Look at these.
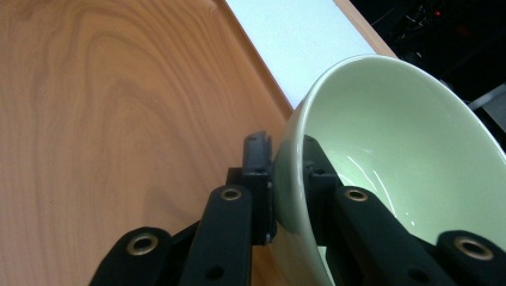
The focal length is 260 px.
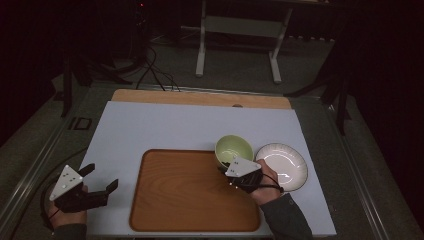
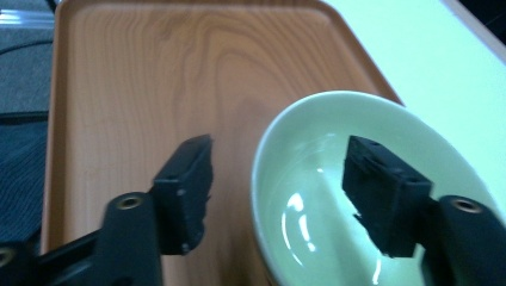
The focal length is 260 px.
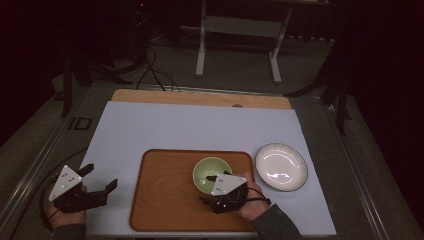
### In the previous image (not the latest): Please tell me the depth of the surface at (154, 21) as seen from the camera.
about 9.1 inches

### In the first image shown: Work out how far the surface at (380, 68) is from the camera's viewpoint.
about 5.2 inches

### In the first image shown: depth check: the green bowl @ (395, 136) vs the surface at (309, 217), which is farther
the green bowl @ (395, 136)

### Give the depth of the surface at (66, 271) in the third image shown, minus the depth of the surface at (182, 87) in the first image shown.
-6.5 inches

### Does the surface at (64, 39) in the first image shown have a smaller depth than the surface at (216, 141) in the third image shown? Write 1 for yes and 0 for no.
0

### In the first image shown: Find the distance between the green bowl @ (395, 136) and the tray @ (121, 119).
about 7.6 inches

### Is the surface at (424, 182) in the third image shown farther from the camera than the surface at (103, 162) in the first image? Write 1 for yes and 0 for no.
0

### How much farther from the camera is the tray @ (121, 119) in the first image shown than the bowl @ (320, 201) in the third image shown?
1.2 inches

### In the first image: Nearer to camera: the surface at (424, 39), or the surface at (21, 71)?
the surface at (21, 71)

